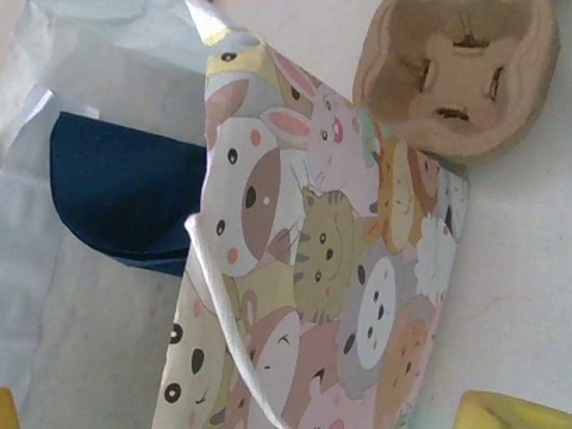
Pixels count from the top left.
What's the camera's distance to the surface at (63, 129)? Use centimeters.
23.3 centimeters
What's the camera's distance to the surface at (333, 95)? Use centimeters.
21.8 centimeters
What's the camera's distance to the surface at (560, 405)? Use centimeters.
33.6 centimeters
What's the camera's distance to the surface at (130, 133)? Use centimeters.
24.1 centimeters
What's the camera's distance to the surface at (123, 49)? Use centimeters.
24.7 centimeters
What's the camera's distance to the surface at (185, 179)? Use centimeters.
25.0 centimeters
